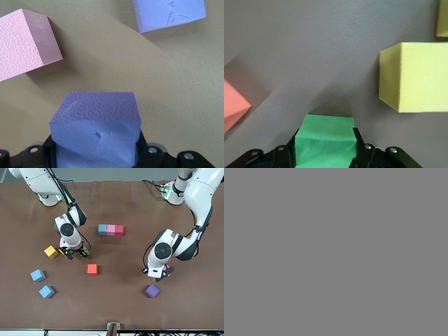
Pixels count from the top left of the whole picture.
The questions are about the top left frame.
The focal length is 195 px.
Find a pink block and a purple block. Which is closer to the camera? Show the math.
Pink block: pixel (16, 44), depth ≈ 19.7 cm
Purple block: pixel (94, 136), depth ≈ 12.8 cm
Depths: 12.8 < 19.7
Closer to the camera: purple block
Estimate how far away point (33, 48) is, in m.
0.196
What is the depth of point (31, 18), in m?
0.207
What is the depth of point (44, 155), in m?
0.110
